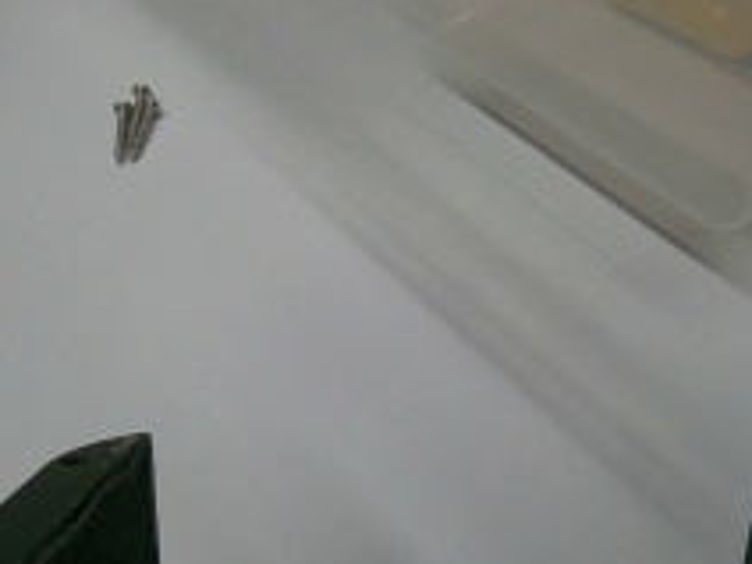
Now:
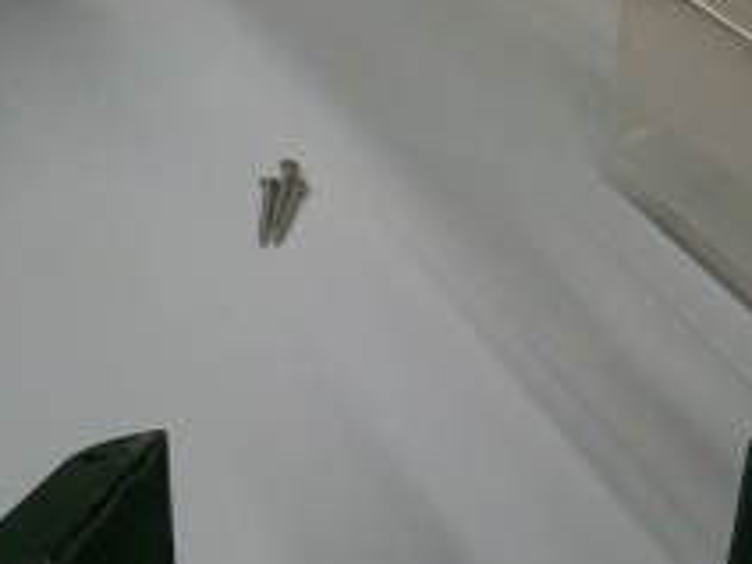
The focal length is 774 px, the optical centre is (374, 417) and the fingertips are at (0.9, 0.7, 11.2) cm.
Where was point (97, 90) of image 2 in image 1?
out of view
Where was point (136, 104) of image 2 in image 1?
out of view
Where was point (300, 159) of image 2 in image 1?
[151, 85]
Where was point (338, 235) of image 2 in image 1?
[195, 149]
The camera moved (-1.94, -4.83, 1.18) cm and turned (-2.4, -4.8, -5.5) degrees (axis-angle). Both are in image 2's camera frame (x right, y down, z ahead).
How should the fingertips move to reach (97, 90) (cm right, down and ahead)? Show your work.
Same point in image 1: out of view, so can't triangulate
Depth by eye ~ 30.2 cm
Right of the camera ~ -10.9 cm
Down from the camera ~ -12.9 cm
Offset = (right, down, depth) - fingertips = (-10.9, -12.9, 30.2) - (0.9, 0.7, 11.2) = (-11.8, -13.6, 19.0) cm
If I closed now, would that point be between the fingertips? no
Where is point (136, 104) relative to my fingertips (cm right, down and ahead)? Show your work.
Same point in image 1: out of view, so can't triangulate
Depth by eye ~ 29.3 cm
Right of the camera ~ -9.1 cm
Down from the camera ~ -12.0 cm
Offset = (right, down, depth) - fingertips = (-9.1, -12.0, 29.3) - (0.9, 0.7, 11.2) = (-10.0, -12.7, 18.1) cm
If I closed now, would that point be between the fingertips? no
